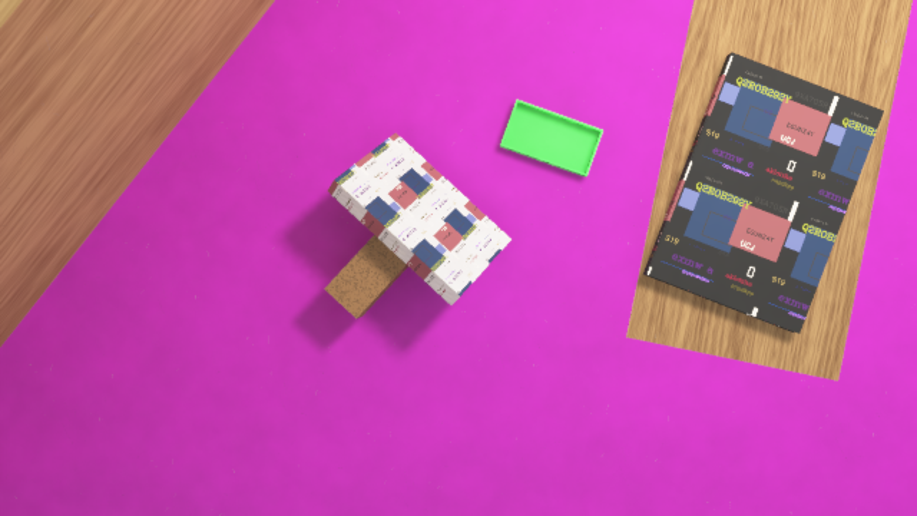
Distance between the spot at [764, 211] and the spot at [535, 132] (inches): 10
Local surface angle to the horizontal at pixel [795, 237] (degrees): 0
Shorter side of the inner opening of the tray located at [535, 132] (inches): 2
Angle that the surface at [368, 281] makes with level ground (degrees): 0
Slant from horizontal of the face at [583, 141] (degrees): 0
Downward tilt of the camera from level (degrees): 89
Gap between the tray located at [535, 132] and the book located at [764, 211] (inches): 4
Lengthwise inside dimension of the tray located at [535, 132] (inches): 4
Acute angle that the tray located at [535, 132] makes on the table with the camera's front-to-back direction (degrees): 68
